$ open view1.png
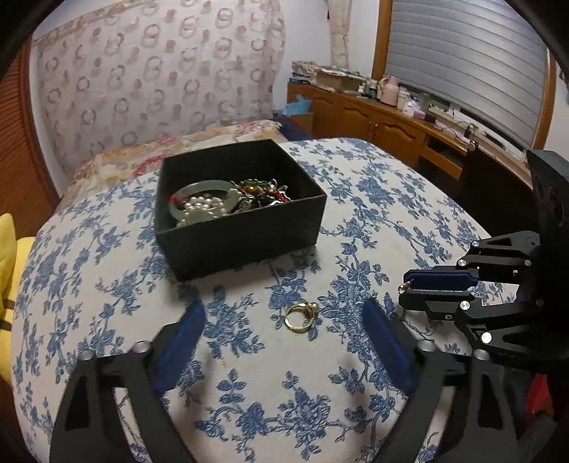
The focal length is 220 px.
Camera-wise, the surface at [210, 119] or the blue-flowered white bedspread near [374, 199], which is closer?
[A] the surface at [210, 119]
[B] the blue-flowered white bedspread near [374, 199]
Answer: B
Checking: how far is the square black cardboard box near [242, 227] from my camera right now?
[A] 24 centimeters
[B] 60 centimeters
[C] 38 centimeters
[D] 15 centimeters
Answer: D
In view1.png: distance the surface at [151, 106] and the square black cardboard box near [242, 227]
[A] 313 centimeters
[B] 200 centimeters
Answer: B
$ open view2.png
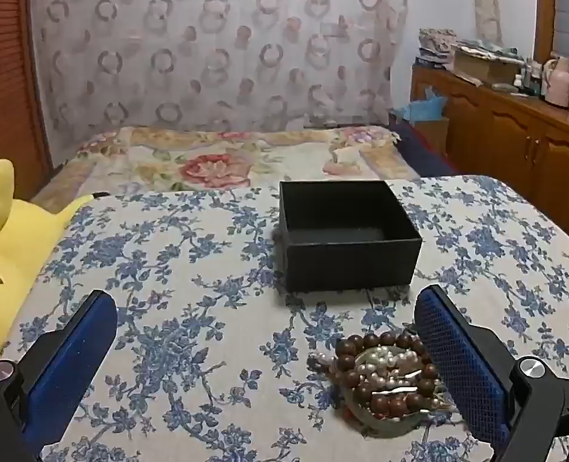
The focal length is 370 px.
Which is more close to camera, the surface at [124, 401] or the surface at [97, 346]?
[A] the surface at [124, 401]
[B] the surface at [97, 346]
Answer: B
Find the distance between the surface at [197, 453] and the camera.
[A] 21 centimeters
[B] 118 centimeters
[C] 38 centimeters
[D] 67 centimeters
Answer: A
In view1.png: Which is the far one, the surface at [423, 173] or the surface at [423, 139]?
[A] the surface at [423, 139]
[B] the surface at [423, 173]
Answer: B
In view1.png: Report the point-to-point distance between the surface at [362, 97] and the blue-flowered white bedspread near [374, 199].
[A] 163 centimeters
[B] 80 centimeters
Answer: A
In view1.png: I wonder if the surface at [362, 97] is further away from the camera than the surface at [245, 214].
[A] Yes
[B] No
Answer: A
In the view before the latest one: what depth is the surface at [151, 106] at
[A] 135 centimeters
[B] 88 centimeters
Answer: A
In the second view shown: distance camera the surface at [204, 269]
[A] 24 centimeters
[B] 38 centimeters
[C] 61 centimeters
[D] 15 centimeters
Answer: B
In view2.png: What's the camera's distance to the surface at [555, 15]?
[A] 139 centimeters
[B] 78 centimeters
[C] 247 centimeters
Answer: A
